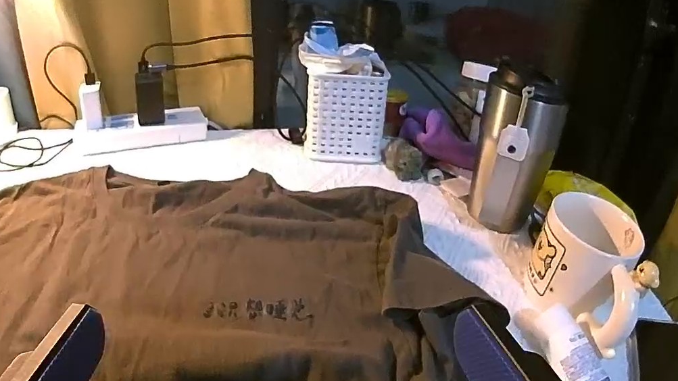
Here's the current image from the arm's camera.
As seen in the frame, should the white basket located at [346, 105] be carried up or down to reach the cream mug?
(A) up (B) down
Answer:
B
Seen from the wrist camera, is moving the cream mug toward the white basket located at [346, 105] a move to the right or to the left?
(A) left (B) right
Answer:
A
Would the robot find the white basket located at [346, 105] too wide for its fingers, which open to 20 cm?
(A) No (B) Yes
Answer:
A
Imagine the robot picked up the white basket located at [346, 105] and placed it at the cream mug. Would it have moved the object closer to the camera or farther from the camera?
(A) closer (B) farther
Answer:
A
